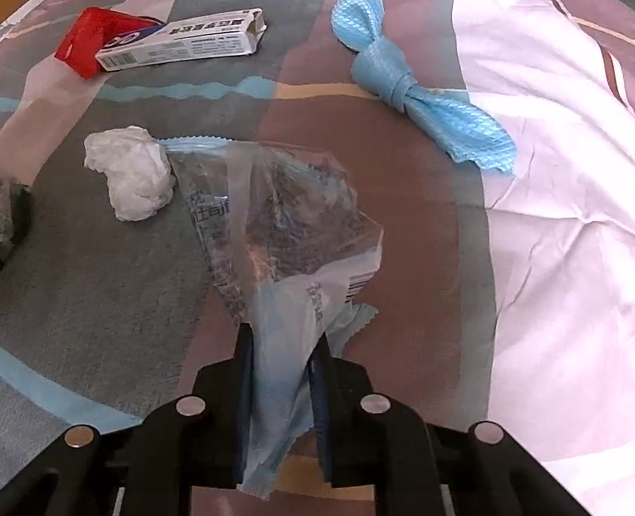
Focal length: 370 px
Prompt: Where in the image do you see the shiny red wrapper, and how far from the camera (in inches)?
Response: <87, 42>, 9 inches

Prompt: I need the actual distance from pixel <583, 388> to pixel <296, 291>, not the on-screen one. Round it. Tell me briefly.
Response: That's roughly 5 inches.

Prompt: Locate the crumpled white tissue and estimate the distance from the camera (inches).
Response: <132, 175>, 6 inches

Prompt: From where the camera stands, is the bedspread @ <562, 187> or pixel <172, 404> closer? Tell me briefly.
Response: pixel <172, 404>

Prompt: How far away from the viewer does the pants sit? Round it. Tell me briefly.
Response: I can't find the pants in this picture.

